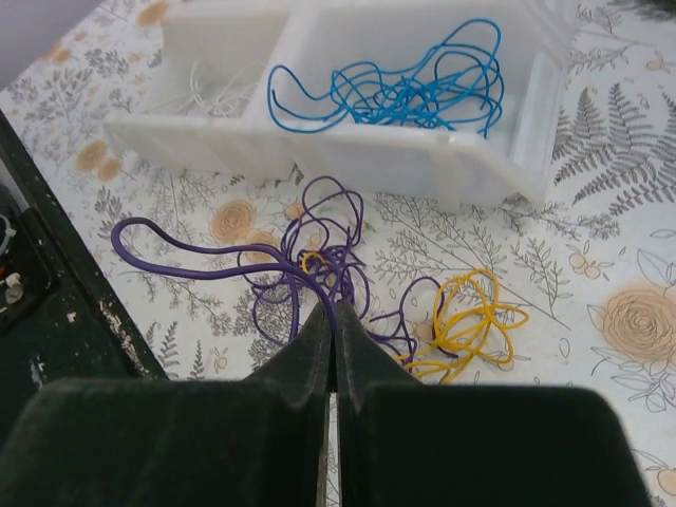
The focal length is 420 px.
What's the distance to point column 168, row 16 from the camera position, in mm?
353

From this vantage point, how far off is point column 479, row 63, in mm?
287

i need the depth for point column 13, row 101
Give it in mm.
539

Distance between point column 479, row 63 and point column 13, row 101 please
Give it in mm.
587

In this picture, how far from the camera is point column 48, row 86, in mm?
528

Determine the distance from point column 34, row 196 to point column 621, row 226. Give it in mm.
542

